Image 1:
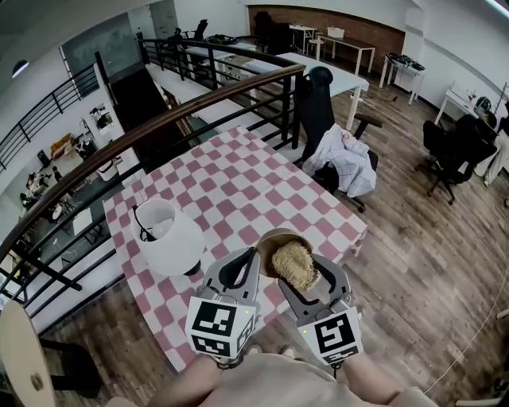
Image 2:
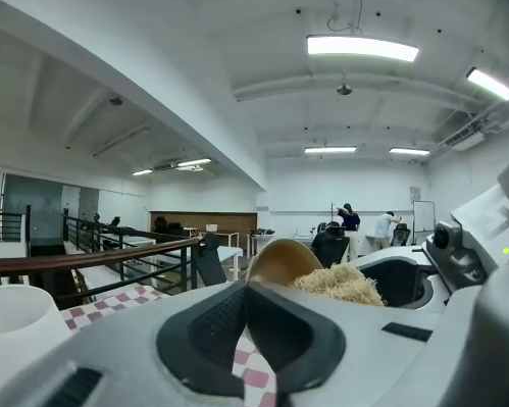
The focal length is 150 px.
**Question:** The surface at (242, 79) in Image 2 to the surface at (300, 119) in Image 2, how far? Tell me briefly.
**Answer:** My estimate is 1.66 m.

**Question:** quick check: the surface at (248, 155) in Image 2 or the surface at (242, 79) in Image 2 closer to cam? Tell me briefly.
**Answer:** Pretty sure it's the surface at (242, 79) in Image 2.

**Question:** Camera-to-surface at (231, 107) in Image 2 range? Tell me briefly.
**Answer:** 2.35 m.

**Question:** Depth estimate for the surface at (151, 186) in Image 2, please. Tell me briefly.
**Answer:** That's 6.24 m.

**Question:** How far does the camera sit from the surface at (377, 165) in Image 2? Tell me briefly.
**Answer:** 4.29 m, roughly.

